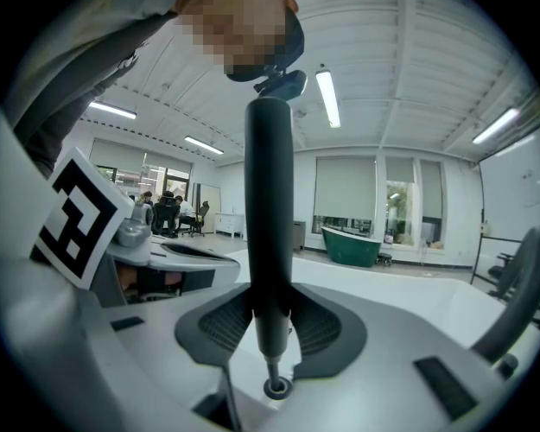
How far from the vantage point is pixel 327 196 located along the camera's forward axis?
3.132 m

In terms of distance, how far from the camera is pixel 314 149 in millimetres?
3219

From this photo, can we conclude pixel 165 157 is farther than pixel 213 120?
Yes

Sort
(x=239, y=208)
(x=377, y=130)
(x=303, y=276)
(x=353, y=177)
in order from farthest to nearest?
(x=239, y=208), (x=353, y=177), (x=377, y=130), (x=303, y=276)

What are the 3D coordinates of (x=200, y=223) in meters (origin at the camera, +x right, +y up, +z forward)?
(-2.041, -0.216, 3.604)

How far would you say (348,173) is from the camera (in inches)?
112.02

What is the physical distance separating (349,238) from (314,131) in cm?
243.5

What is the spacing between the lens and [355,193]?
9.149ft

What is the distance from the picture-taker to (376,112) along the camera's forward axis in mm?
1555

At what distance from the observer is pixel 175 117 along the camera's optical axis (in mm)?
2061

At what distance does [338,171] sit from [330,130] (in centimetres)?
101.1

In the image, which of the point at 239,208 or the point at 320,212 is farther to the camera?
the point at 239,208

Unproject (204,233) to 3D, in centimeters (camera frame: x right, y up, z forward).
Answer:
(-223.8, -60.3, 417.1)

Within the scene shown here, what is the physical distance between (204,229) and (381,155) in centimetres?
567.3

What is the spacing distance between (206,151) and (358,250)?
5.087 m

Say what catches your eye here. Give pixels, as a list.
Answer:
- holder [276,386]

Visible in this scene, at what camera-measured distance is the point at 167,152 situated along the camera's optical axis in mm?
3339

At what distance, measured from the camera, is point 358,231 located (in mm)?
2794
